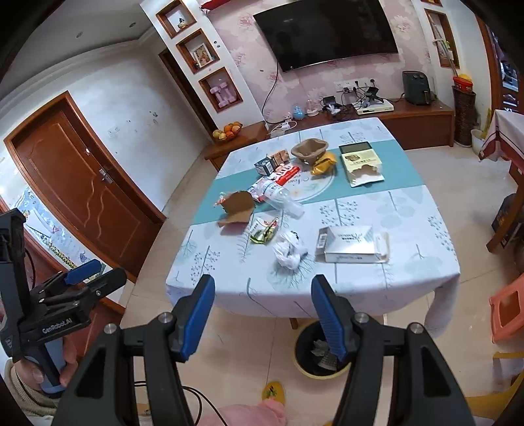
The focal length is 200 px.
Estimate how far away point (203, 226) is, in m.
0.575
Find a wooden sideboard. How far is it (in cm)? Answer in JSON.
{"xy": [417, 126], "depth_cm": 110.2}
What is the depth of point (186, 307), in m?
0.088
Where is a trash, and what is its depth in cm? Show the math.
Location: (288, 247)
Edges: (278, 234), (298, 264)
Size in the image = sqrt((298 - 278)**2 + (264 - 234)**2) = 36 px
Real size ~ 6.6 cm
Distance = focal length * real size / size in the image = 200 * 6.6 / 36 = 36.7 cm
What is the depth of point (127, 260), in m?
1.842
